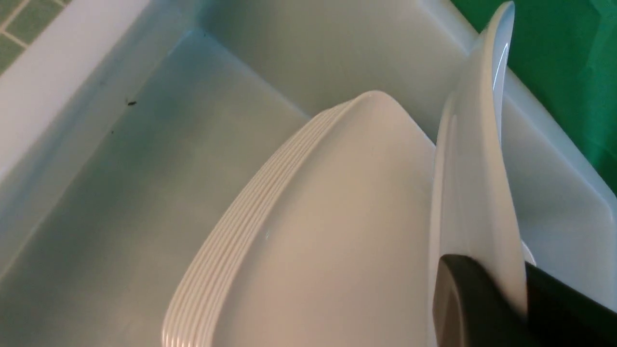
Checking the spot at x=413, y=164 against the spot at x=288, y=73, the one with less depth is the spot at x=413, y=164.
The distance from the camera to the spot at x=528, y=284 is 9.8 centimetres.
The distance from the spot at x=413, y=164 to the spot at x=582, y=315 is 21.7 centimetres.
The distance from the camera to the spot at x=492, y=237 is 9.8 centimetres.
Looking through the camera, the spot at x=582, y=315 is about 8.6 centimetres away.
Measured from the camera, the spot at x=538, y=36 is 28.2 centimetres away.
